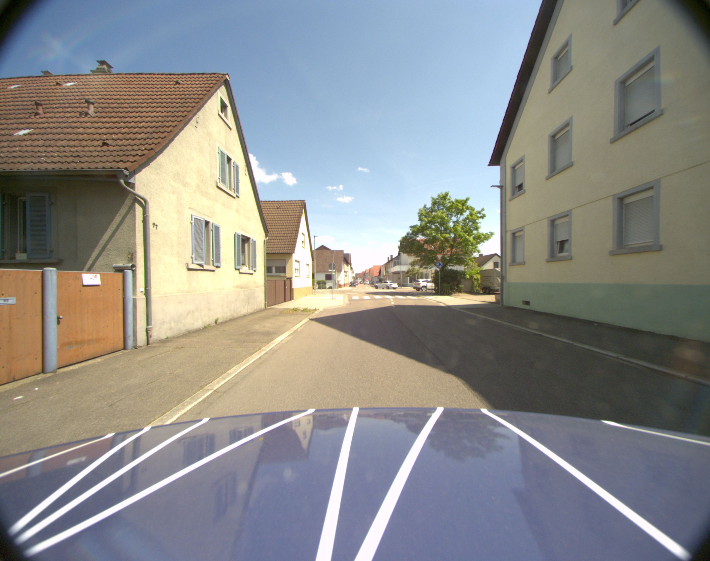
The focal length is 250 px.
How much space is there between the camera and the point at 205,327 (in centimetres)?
804

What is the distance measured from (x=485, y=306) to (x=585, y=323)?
593cm

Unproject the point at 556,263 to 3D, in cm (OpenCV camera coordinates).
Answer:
(775, -76, 965)

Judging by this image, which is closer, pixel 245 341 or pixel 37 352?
pixel 37 352

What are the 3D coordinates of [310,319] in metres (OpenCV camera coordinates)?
(-1.98, 1.55, 10.73)

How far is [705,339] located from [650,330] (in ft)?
3.48

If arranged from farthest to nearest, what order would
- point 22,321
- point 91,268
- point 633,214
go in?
point 633,214, point 91,268, point 22,321

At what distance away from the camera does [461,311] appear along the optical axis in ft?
42.0

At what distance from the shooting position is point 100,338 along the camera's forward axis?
16.3 feet

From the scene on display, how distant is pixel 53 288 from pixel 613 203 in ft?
44.0

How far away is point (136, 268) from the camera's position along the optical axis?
5635 mm

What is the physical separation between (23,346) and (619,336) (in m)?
12.6

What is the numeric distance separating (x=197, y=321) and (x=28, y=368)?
3.76 m

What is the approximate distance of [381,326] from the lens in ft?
29.0

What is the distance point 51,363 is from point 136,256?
2.45 m

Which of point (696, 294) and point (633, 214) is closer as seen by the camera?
point (696, 294)

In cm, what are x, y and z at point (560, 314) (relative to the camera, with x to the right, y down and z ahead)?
(775, 118, 949)

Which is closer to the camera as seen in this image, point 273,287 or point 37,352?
point 37,352

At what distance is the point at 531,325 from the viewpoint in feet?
28.5

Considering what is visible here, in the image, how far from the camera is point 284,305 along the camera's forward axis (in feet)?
52.8

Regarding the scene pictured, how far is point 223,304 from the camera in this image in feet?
29.9

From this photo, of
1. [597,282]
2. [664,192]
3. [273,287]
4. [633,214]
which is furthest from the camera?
[273,287]

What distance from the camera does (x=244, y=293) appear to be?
35.6ft
